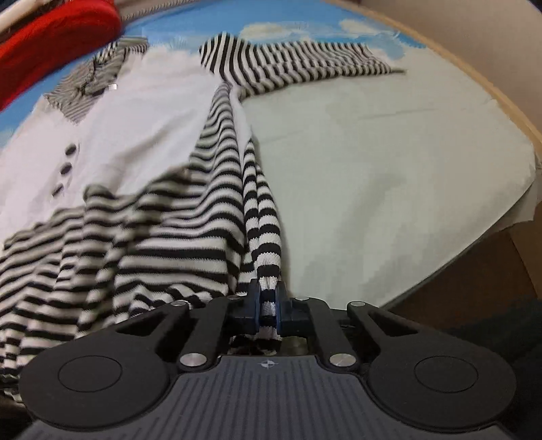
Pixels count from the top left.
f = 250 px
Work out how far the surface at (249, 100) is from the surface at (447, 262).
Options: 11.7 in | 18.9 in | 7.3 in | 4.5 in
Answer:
11.7 in
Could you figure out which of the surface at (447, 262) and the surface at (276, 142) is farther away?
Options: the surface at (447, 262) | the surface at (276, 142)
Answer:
the surface at (276, 142)
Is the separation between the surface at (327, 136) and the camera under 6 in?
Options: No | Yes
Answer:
No
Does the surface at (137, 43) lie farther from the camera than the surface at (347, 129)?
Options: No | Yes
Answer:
Yes
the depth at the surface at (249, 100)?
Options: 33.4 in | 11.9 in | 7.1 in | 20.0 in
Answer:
11.9 in
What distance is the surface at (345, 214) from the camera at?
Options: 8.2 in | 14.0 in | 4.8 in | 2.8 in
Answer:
8.2 in
